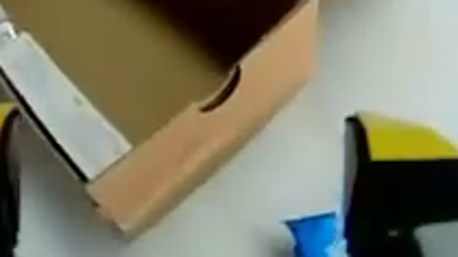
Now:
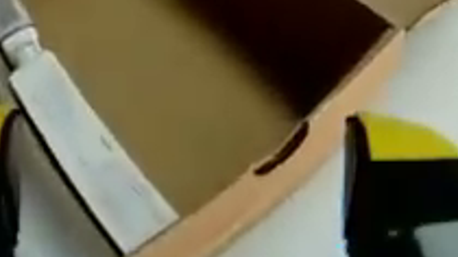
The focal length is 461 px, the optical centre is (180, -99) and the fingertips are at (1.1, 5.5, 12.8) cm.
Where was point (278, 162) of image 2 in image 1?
[219, 102]
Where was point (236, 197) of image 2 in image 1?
[184, 131]
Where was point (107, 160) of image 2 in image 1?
[78, 113]
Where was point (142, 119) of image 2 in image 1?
[107, 81]
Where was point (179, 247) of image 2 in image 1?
[139, 176]
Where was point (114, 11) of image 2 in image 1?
[78, 4]
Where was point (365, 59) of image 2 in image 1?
[284, 20]
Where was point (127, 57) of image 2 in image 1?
[90, 40]
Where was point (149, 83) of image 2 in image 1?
[109, 60]
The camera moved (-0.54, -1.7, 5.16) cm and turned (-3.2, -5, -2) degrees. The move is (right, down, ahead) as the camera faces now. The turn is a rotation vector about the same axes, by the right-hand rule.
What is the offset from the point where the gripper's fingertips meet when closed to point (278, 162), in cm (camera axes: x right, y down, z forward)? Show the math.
In image 1: (219, 102)
Lens distortion: too large to triangulate
Estimated depth ≈ 15.4 cm
Right of the camera ≈ 3.7 cm
Down from the camera ≈ 10.0 cm
From the fingertips = (right, down, depth) - fingertips = (3.7, 10.0, 15.4) - (1.1, 5.5, 12.8) = (2.6, 4.5, 2.6) cm
Is that point where the fingertips would close? no
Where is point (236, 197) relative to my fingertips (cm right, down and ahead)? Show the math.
In image 1: (184, 131)
Lens distortion: too large to triangulate
Estimated depth ≈ 14.3 cm
Right of the camera ≈ 2.0 cm
Down from the camera ≈ 10.9 cm
From the fingertips = (right, down, depth) - fingertips = (2.0, 10.9, 14.3) - (1.1, 5.5, 12.8) = (0.9, 5.4, 1.5) cm
Is that point where the fingertips would close? no
